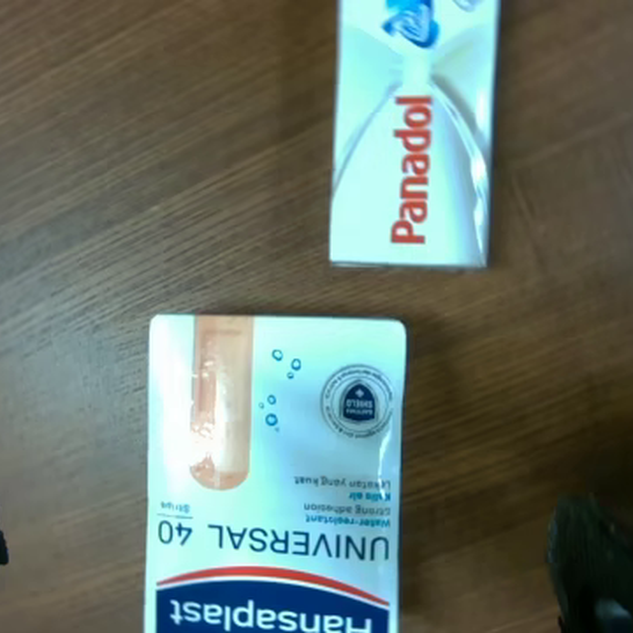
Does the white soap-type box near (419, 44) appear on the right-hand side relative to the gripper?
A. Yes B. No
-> A
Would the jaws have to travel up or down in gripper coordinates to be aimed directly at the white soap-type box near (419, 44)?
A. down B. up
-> B
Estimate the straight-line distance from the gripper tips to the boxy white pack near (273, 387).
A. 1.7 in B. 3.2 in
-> B
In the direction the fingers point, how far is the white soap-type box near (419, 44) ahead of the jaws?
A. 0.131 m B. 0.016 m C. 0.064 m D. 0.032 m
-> A
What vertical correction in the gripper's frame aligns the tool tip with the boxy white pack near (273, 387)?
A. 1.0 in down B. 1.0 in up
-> A
